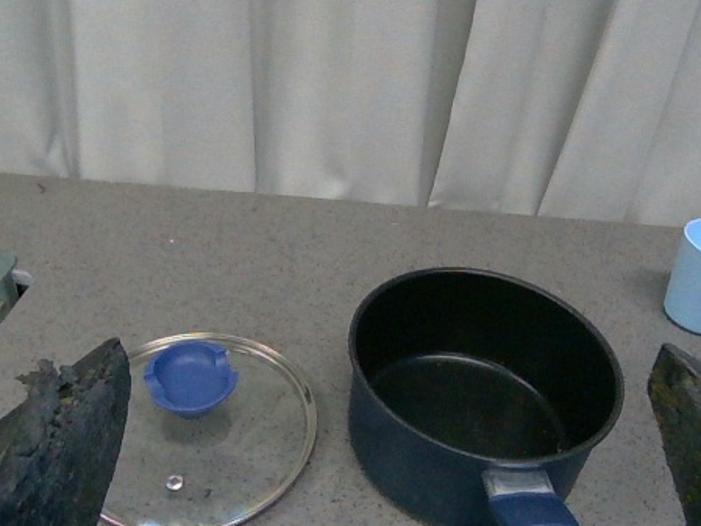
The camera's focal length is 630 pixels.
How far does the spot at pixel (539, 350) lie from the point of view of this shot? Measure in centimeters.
46.6 centimeters
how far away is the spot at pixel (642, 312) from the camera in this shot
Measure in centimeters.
59.2 centimeters
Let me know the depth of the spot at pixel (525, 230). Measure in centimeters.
69.4 centimeters
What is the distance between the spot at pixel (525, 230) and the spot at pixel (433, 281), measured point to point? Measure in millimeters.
271 millimeters
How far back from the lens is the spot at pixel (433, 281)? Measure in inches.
18.2 inches
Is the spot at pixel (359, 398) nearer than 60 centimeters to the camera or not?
yes
